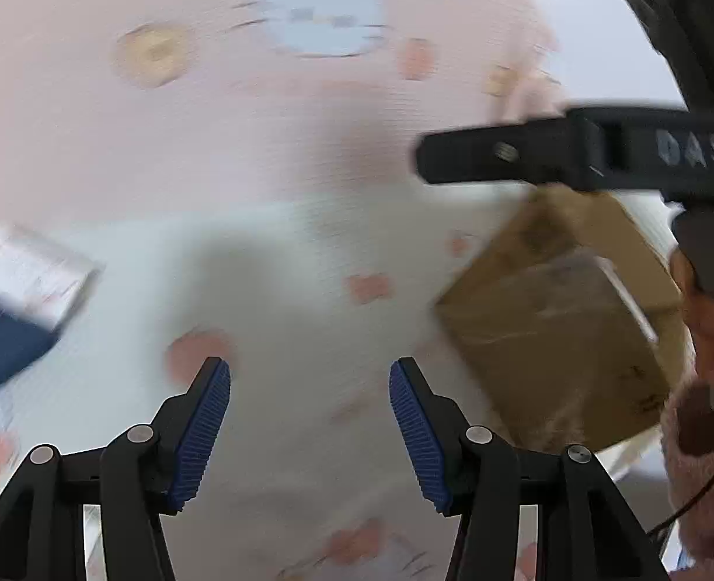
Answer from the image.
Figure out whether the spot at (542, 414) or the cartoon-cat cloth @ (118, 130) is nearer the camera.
the cartoon-cat cloth @ (118, 130)

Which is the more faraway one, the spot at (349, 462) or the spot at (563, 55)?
the spot at (563, 55)

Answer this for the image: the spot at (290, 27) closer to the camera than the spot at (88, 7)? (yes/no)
no

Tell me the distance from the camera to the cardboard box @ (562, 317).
285 mm

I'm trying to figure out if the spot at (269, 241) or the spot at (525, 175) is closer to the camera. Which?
the spot at (525, 175)

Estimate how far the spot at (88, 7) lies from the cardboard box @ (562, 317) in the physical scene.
511 mm

